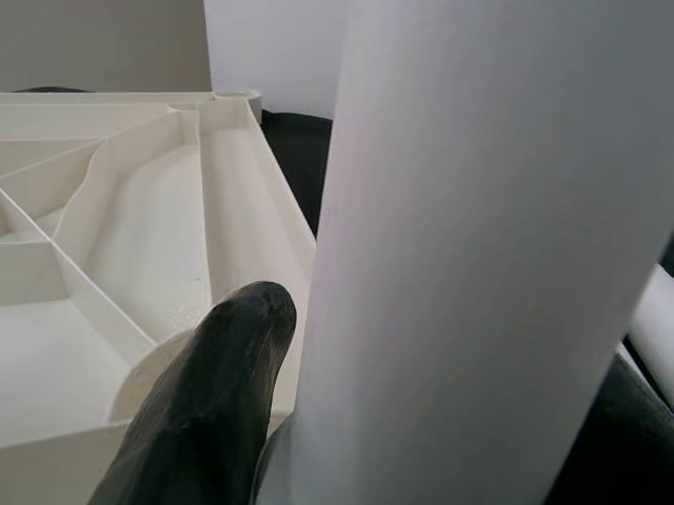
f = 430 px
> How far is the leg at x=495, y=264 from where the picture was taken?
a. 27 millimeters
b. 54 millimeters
b
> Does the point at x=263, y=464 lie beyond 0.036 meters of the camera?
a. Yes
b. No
a
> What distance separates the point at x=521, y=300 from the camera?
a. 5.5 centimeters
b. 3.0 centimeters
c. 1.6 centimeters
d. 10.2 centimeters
a
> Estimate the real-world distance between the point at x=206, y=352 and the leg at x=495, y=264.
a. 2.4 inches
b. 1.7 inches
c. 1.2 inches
b
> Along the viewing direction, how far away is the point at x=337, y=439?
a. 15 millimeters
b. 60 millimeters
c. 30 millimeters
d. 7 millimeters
b
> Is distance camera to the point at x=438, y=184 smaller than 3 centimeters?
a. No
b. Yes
a
